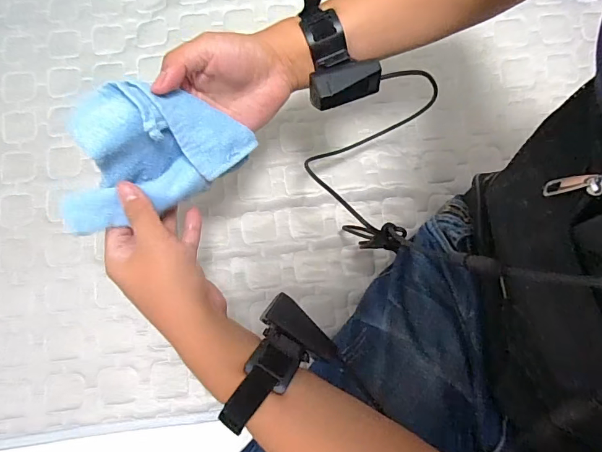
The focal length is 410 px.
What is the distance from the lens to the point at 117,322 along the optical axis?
0.539 meters

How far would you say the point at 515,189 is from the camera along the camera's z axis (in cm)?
30.9

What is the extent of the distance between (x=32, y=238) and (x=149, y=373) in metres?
0.247

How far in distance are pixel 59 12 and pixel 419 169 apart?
23.71 inches

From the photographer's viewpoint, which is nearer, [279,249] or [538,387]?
[538,387]

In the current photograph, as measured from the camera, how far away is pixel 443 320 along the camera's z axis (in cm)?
40.0

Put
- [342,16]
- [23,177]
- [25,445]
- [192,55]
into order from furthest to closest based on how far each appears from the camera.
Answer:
[23,177], [25,445], [342,16], [192,55]

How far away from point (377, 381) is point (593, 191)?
251 millimetres

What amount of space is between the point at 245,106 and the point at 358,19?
134 mm

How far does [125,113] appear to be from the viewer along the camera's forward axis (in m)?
0.332

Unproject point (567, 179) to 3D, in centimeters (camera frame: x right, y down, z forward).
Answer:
(16.8, -2.9, 25.7)

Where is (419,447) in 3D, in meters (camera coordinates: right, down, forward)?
(0.088, 0.164, 0.302)

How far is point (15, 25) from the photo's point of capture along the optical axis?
62.8 cm

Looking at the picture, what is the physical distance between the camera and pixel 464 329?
1.275 ft

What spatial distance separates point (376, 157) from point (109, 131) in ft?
1.228

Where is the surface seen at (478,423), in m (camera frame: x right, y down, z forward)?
(0.168, 0.187, 0.385)

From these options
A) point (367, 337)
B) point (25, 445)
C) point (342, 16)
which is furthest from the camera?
point (25, 445)

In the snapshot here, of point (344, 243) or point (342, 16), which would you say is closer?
point (342, 16)

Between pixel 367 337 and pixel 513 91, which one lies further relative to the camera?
pixel 513 91

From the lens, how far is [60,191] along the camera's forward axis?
571 mm

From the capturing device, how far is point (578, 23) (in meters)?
0.613

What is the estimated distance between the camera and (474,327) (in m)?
0.384

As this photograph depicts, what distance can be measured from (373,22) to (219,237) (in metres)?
0.331
